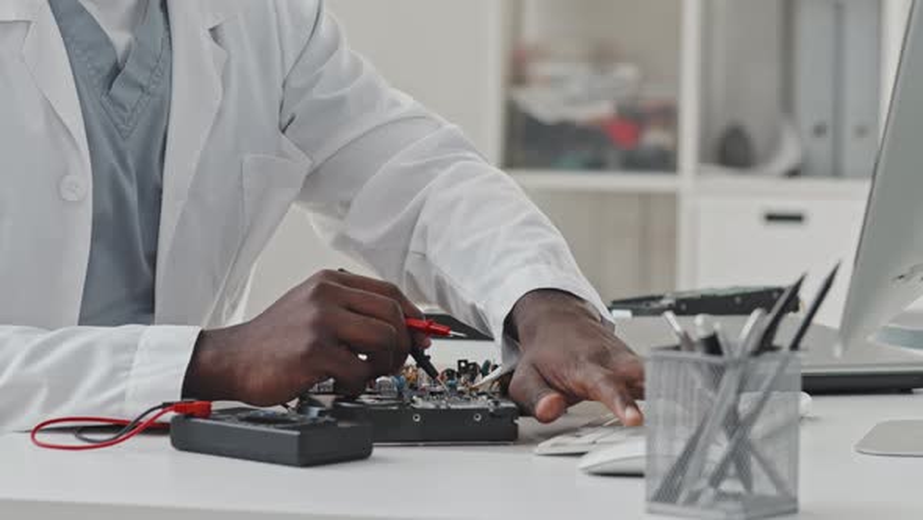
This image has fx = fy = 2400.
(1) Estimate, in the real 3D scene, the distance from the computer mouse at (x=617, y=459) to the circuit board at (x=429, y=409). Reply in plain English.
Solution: 0.17m or so.
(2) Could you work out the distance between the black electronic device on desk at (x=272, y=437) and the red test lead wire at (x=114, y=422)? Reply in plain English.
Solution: Looks like 0.18m.
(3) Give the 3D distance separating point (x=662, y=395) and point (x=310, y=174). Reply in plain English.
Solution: That's roughly 0.88m.
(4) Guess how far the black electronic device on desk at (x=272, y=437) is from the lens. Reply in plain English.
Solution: Somewhere near 1.38m.
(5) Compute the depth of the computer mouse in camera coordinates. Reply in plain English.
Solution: The camera is 1.34m from the computer mouse.
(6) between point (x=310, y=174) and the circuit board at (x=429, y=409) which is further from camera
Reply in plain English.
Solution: Point (x=310, y=174) is more distant.
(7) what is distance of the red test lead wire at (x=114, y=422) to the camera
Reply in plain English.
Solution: 1.52m.
